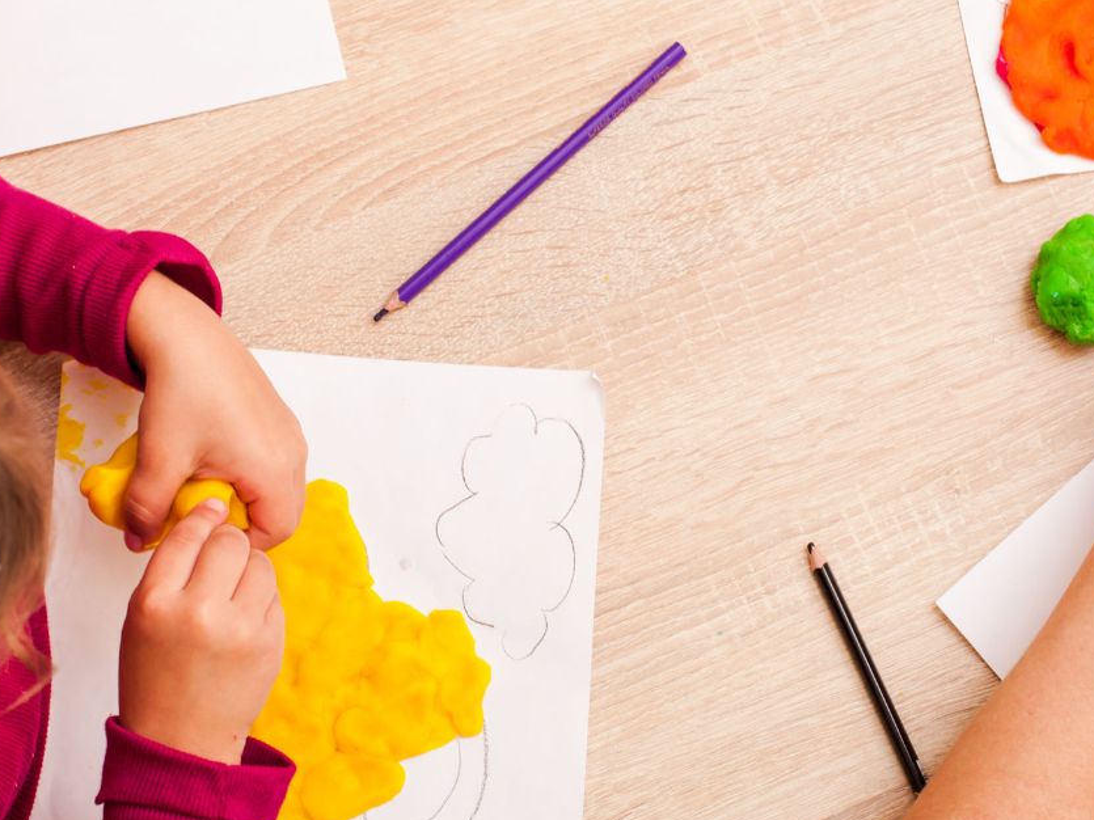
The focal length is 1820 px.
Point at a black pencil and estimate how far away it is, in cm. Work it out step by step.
Location: (866, 667)
Edge pixels: (809, 541), (920, 789)
Apparent span = √((920 − 809)² + (789 − 541)²) = 272 px
Physical span ≈ 11.2 cm
Distance = focal length × physical span / apparent span = 1820 × 11.2 / 272 = 74.9 cm
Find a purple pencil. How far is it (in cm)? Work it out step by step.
Location: (531, 181)
Edge pixels: (375, 316), (681, 47)
Apparent span = √((681 − 375)² + (316 − 47)²) = 407 px
Physical span ≈ 17.1 cm
Distance = focal length × physical span / apparent span = 1820 × 17.1 / 407 = 76.5 cm
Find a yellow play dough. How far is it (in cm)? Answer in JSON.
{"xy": [336, 687], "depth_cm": 74.4}
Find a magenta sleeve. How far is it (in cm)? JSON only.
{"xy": [11, 261], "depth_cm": 72.4}
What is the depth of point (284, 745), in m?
0.737
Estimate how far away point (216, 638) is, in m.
0.685
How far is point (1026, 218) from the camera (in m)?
0.779
